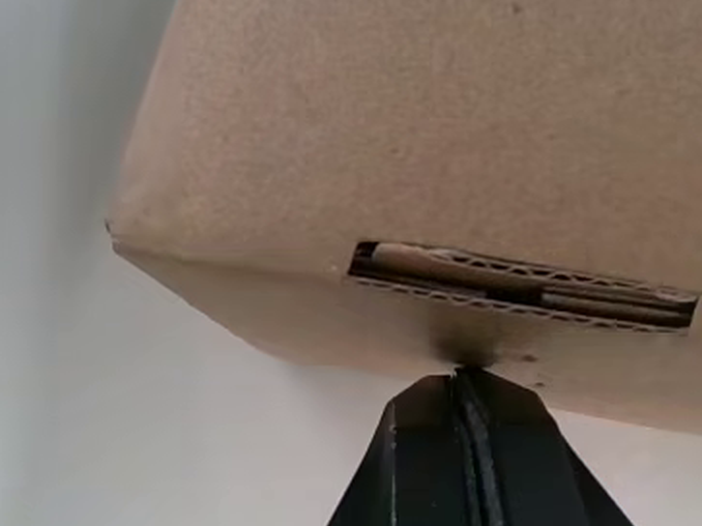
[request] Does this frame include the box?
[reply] Yes
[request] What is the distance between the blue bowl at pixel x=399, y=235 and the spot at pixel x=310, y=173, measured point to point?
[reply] I'd need a view that shows the blue bowl, and this one doesn't.
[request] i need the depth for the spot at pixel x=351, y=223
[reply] 7.0 centimetres
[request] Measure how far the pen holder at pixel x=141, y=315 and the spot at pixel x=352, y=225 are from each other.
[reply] I don't see any pen holder in this image.
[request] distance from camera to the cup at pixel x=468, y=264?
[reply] I don't see the cup anywhere in the frame.
